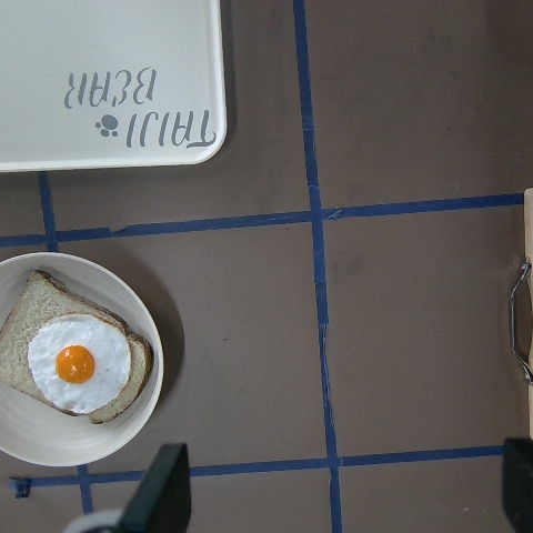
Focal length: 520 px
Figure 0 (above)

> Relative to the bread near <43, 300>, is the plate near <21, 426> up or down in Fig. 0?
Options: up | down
down
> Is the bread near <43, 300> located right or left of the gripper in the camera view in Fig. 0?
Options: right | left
left
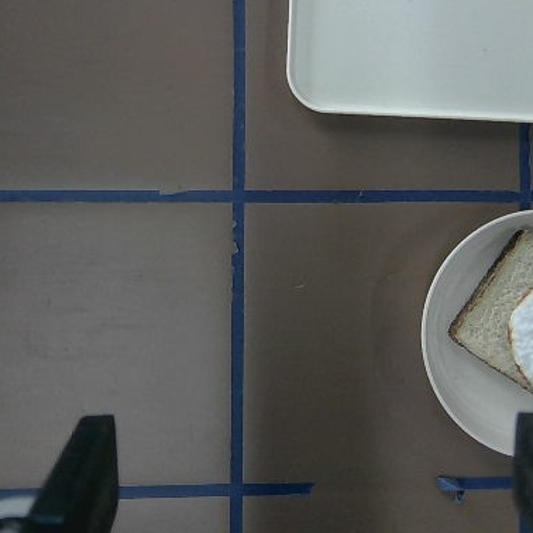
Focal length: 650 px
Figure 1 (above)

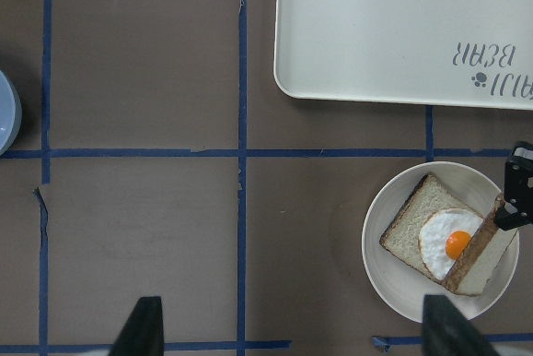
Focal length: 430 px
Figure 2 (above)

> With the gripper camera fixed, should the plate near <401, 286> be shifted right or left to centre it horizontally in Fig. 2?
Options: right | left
left
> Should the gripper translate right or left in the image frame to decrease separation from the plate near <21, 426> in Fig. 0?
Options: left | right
left
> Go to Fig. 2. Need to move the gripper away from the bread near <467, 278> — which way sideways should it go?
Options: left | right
left
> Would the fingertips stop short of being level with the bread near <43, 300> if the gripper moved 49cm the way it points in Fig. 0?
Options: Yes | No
No
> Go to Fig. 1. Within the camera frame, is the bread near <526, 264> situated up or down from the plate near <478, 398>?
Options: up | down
up
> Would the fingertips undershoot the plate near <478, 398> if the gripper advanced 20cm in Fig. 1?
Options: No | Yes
Yes
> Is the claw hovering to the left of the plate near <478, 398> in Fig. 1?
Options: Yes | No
Yes
